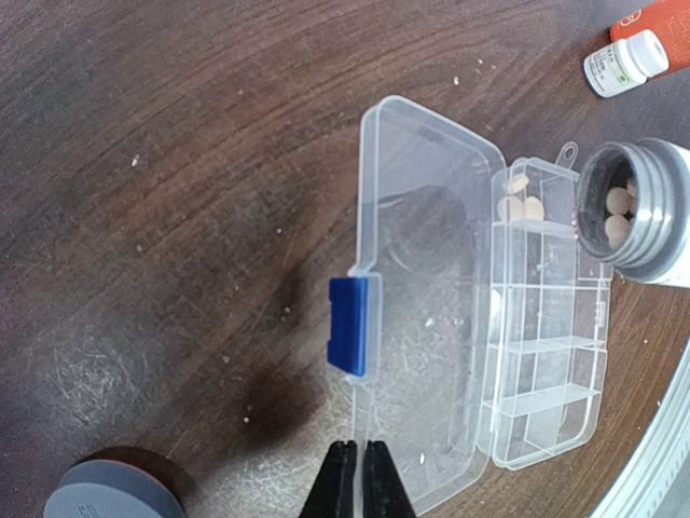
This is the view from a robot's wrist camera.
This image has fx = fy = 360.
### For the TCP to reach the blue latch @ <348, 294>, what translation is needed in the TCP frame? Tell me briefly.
It's 0.3 centimeters to the left, 4.4 centimeters up and 1.7 centimeters forward.

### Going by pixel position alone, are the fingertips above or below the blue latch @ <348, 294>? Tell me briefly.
In the shot, the fingertips are below the blue latch @ <348, 294>.

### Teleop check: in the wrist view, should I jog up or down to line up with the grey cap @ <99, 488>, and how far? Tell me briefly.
Jog 0.6 centimeters down.

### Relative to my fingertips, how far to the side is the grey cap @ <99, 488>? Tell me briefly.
7.8 centimeters to the left, approximately.

